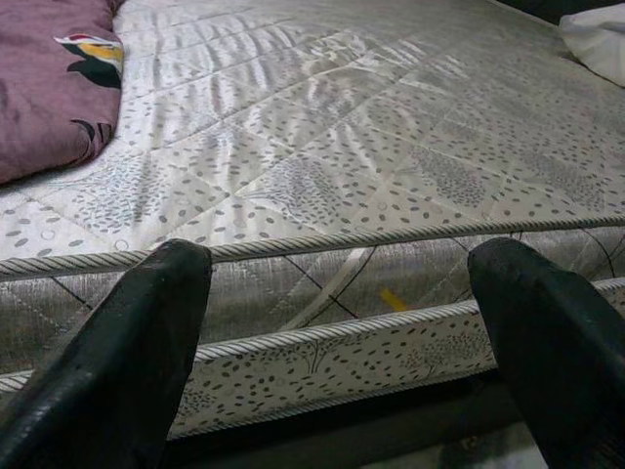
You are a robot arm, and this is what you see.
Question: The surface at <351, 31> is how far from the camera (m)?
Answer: Maybe 0.808 meters.

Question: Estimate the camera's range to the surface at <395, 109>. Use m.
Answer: It's 0.524 meters away.

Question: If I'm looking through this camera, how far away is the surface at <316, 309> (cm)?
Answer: Estimated at 30.2 centimeters.

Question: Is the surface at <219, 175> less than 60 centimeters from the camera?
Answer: Yes

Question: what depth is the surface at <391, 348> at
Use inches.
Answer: Estimated at 13.8 inches.

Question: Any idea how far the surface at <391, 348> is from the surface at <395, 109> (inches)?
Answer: approx 12.5 inches

